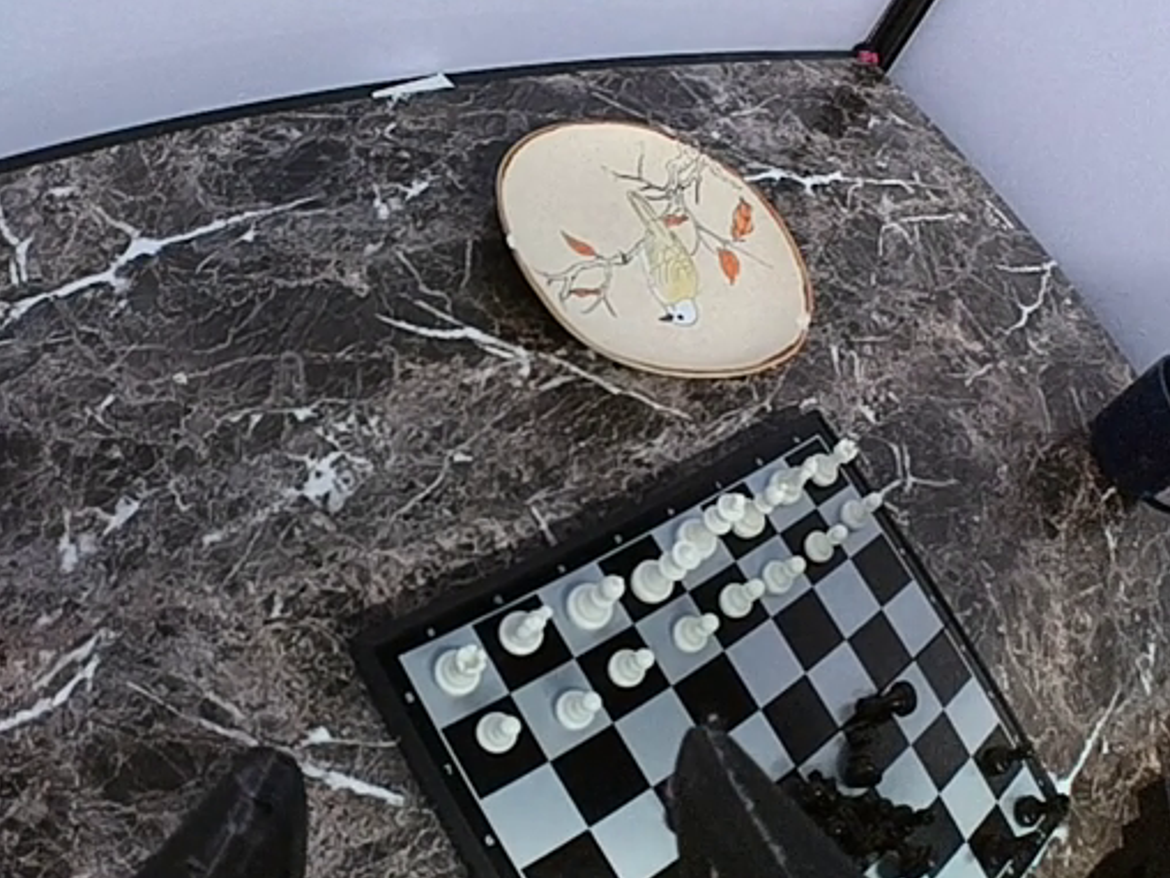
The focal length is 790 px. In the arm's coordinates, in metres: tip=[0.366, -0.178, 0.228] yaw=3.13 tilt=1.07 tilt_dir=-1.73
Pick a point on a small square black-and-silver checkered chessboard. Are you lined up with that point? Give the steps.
Small square black-and-silver checkered chessboard: pixel (556, 823)
Where the gripper would land if it went straight down: (349, 832)
Error right in the image ≈ 0.077 m
Error up in the image ≈ 0.004 m
Image right, in the arm's axes = (cos(yaw), sin(yaw)) = (cos(3.13), sin(3.13)) = (-1.000, 0.012)
Image up, in the arm's axes = (-sin(yaw), cos(yaw)) = (-0.012, -1.000)
Move = error right * image right + error up * image up = 0.077 * (-1.000, 0.012) + 0.004 * (-0.012, -1.000) = (-0.077, -0.003) m
Target = tip + move = (0.366, -0.178) + (-0.077, -0.003) = (0.289, -0.181) m
Length of the move = sqrt((-0.077)^2 + (-0.003)^2) = 0.077 m
Lined up (within 0.02 m)? 0.077 >= 0.02, so no
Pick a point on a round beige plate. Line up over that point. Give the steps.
Round beige plate: pixel (659, 259)
Where the gripper would land if it went straight down: (349, 832)
Error right in the image ≈ 0.158 m
Error up in the image ≈ 0.306 m
Image right, in the arm's axes = (cos(yaw), sin(yaw)) = (cos(3.13), sin(3.13)) = (-1.000, 0.012)
Image up, in the arm's axes = (-sin(yaw), cos(yaw)) = (-0.012, -1.000)
Move = error right * image right + error up * image up = 0.158 * (-1.000, 0.012) + 0.306 * (-0.012, -1.000) = (-0.162, -0.304) m
Target = tip + move = (0.366, -0.178) + (-0.162, -0.304) = (0.204, -0.482) m
Length of the move = sqrt((-0.162)^2 + (-0.304)^2) = 0.344 m
Lined up already (within 0.02 m)? 0.344 >= 0.02, so no
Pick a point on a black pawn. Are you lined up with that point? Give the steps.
Black pawn: pixel (1003, 759)
Where the gripper would land if it went straight down: (349, 832)
Error right in the image ≈ 0.321 m
Error up in the image ≈ 0.004 m
Image right, in the arm's axes = (cos(yaw), sin(yaw)) = (cos(3.13), sin(3.13)) = (-1.000, 0.012)
Image up, in the arm's axes = (-sin(yaw), cos(yaw)) = (-0.012, -1.000)
Move = error right * image right + error up * image up = 0.321 * (-1.000, 0.012) + 0.004 * (-0.012, -1.000) = (-0.321, 0.000) m
Target = tip + move = (0.366, -0.178) + (-0.321, 0.000) = (0.045, -0.178) m
Length of the move = sqrt((-0.321)^2 + 0.000^2) = 0.321 m
Lined up (within 0.02 m)? 0.321 >= 0.02, so no
